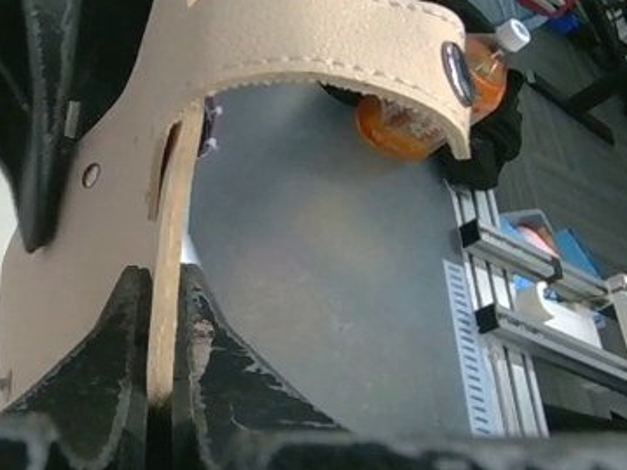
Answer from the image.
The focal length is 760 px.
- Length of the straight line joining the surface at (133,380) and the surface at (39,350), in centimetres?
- 10.8 centimetres
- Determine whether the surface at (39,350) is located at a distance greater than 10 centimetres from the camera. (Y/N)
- Y
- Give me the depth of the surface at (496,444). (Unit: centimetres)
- 3.6 centimetres
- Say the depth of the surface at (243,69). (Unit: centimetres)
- 10.9 centimetres
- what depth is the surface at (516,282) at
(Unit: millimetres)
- 985 millimetres
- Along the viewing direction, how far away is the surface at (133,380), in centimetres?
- 8.8 centimetres
